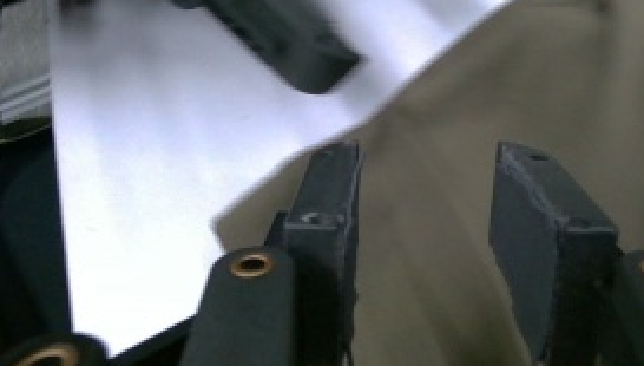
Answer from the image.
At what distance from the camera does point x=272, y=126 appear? approx. 8.1 inches
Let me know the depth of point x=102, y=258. approx. 7.7 inches
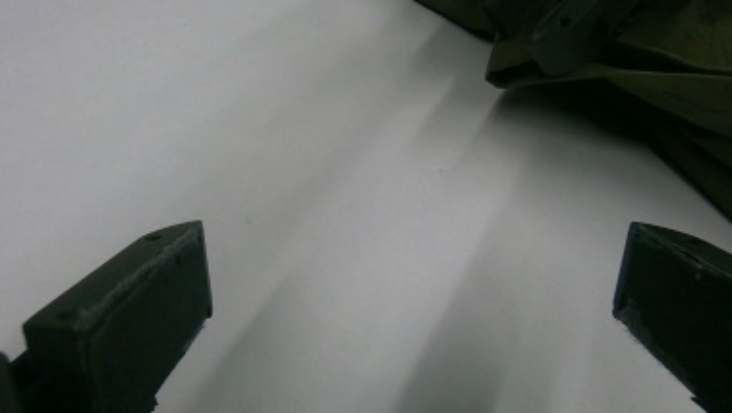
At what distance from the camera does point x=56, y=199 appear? approx. 5.0 inches
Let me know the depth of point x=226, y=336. approx. 4.5 inches
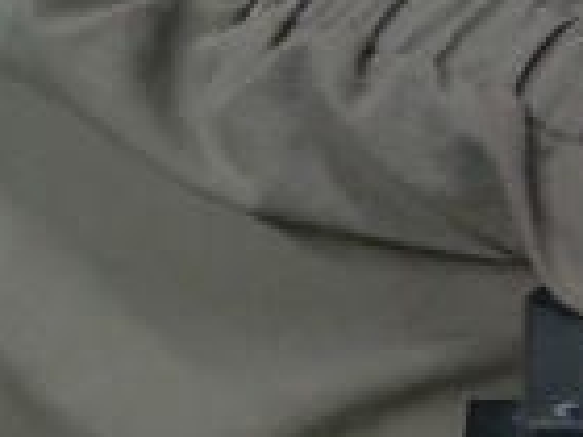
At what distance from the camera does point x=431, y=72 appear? approx. 3.8 inches
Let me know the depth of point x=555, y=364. approx. 3.1 inches
